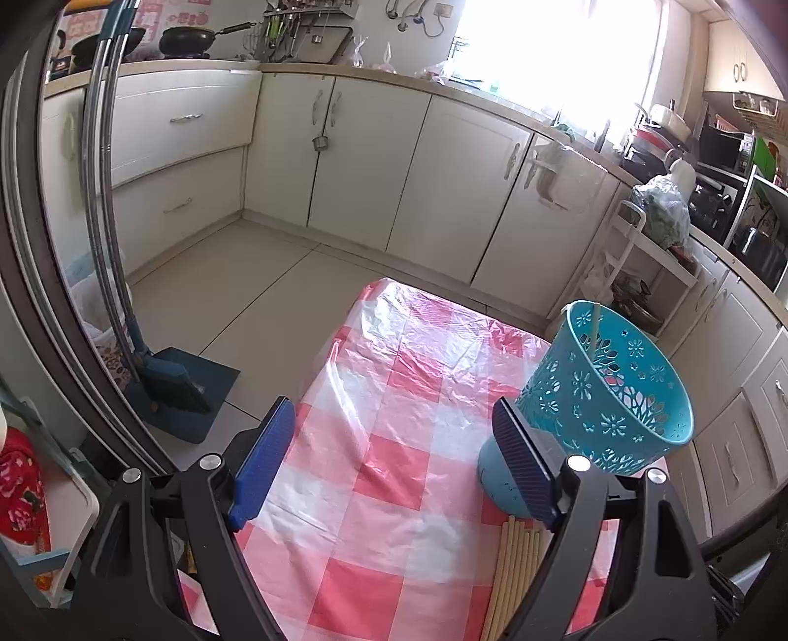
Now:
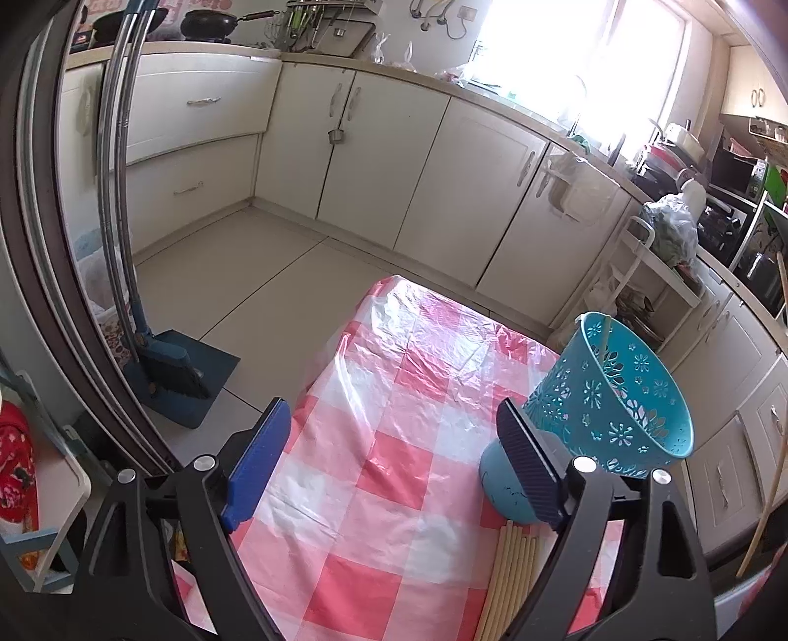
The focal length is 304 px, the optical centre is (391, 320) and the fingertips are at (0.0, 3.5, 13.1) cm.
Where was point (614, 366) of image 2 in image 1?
[608, 353]
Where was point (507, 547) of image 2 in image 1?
[510, 542]
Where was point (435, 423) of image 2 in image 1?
[430, 423]
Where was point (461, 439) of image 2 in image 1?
[457, 437]
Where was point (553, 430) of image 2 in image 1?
[545, 425]
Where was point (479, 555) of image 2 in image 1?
[482, 552]
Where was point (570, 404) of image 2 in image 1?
[560, 397]
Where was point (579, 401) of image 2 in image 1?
[569, 393]
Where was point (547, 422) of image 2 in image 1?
[540, 416]
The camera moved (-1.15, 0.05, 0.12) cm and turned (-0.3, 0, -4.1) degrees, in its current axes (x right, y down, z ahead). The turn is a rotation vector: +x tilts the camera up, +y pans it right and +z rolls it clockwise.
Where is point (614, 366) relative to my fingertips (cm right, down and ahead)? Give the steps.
In image 1: (608, 353)
Lens distortion: too large to triangulate
Depth by eye ≈ 21.2 cm
Right of the camera ≈ 19.7 cm
Down from the camera ≈ 4.0 cm
From the fingertips = (right, down, depth) - fingertips = (19.7, 4.0, 21.2) - (0.0, 3.5, 13.1) = (19.7, 0.5, 8.1) cm
Would closing now pinch that exact spot? no
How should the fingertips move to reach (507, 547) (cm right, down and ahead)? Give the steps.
In image 1: (510, 542)
Lens distortion: too large to triangulate
Depth by eye ≈ 18.7 cm
Right of the camera ≈ 9.7 cm
Down from the camera ≈ 18.9 cm
From the fingertips = (right, down, depth) - fingertips = (9.7, 18.9, 18.7) - (0.0, 3.5, 13.1) = (9.7, 15.4, 5.6) cm
Would closing now pinch that exact spot? no
